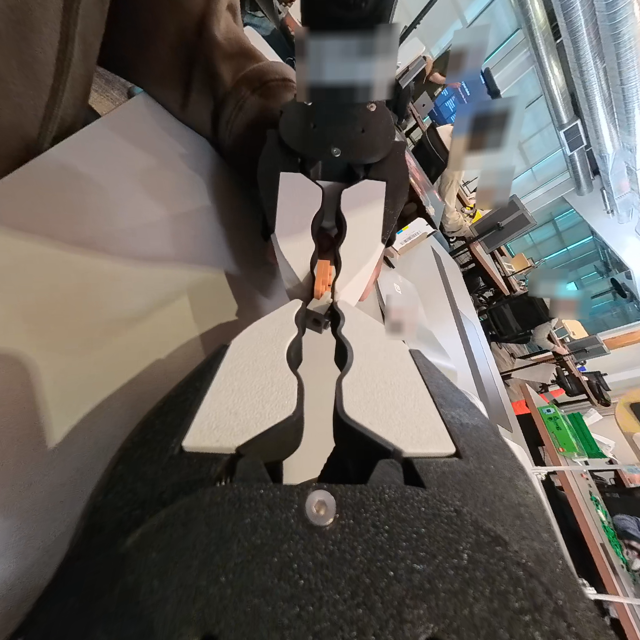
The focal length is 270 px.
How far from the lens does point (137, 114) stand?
0.202 meters

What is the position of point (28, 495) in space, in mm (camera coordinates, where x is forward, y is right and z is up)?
(93, -101, -61)

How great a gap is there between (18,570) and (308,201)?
19.0 cm

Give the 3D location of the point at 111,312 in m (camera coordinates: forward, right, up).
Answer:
(0.134, -0.104, 0.004)

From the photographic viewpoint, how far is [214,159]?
243 mm

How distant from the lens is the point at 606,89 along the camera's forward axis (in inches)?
158.77

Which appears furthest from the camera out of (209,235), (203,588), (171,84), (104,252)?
(171,84)

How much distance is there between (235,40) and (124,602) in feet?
1.080

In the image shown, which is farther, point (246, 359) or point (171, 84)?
point (171, 84)

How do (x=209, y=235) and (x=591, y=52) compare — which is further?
(x=591, y=52)

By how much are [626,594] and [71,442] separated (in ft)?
6.357

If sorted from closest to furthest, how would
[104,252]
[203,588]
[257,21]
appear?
[203,588]
[104,252]
[257,21]

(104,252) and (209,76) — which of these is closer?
(104,252)

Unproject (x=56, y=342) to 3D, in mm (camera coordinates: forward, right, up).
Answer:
(115, -113, -9)

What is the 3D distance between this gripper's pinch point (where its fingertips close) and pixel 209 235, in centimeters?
11.3

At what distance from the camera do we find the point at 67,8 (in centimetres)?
13.2

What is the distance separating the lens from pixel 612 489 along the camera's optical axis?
2.623m

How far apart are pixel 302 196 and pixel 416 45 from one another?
7.468 ft

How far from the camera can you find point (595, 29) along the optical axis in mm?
3577

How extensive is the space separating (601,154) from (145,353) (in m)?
7.508

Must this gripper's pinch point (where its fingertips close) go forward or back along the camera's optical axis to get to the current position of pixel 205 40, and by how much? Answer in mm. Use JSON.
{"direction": "forward", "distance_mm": 69}

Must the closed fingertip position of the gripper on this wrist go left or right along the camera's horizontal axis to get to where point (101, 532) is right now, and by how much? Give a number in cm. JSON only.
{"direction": "left", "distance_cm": 4.0}

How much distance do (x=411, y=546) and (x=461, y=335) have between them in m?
0.568

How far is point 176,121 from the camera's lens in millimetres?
235

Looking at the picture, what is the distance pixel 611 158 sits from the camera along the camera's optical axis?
468.6cm

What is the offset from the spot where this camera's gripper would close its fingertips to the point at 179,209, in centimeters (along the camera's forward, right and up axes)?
(4.5, -9.9, 7.0)

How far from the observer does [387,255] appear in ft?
1.428
